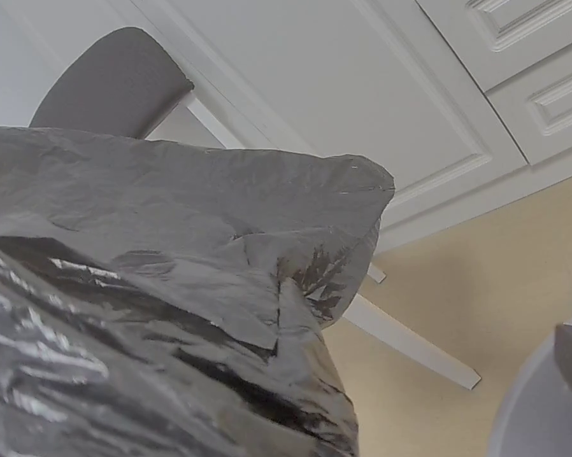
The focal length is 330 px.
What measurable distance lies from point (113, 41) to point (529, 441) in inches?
31.55

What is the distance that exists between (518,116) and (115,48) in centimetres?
73.0

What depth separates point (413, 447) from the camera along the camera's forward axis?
0.465m

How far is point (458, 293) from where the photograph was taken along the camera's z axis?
566 mm

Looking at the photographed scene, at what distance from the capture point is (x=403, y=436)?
19.36 inches

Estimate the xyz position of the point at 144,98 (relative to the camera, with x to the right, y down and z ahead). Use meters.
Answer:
(-0.270, -0.221, 0.581)

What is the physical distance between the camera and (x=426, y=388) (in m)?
0.510

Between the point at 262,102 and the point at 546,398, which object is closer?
the point at 546,398

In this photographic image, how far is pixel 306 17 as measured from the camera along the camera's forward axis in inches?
17.77

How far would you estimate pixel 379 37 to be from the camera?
427 mm

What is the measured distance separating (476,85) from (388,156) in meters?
0.217

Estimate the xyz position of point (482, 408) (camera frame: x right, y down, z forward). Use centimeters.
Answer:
(26.4, 28.1, 40.5)

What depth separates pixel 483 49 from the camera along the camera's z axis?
1.186ft

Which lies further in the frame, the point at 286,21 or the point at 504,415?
the point at 286,21

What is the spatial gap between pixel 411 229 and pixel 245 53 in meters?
0.519

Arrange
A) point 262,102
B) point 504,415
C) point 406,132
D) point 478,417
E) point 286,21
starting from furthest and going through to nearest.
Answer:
1. point 262,102
2. point 406,132
3. point 286,21
4. point 478,417
5. point 504,415

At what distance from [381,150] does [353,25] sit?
9.48 inches

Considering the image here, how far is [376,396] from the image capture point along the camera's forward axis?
1.946 feet

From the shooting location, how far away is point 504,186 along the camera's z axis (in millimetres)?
538

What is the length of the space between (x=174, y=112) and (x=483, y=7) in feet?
2.094

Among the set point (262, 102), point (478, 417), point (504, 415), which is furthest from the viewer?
point (262, 102)

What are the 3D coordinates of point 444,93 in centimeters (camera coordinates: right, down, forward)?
(24.3, -21.2, 44.9)

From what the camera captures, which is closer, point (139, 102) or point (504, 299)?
point (504, 299)
